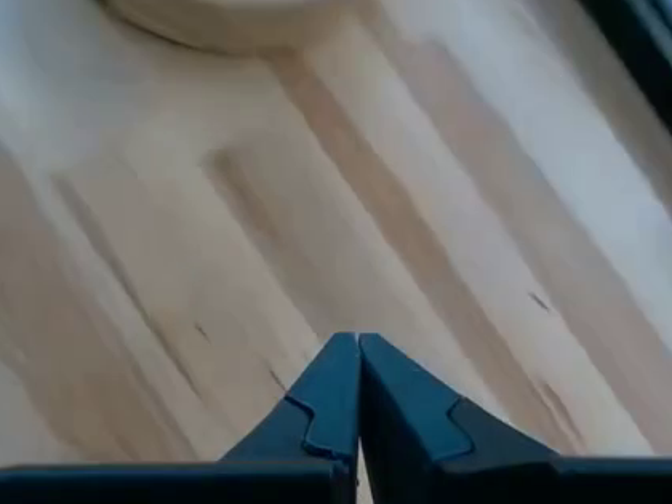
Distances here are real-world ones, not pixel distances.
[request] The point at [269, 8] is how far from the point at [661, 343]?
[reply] 20.8cm
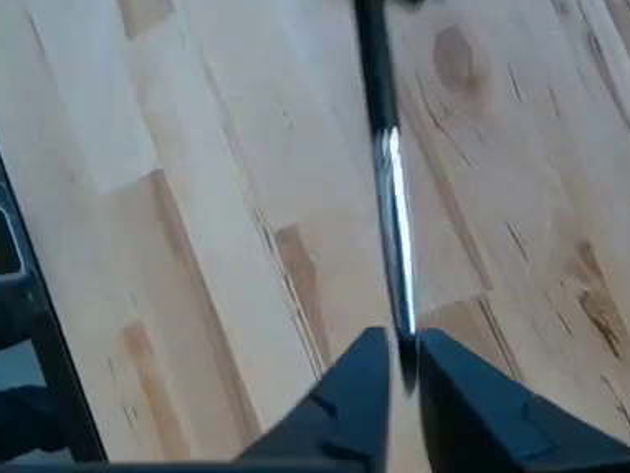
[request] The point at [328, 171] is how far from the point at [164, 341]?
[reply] 12.6cm
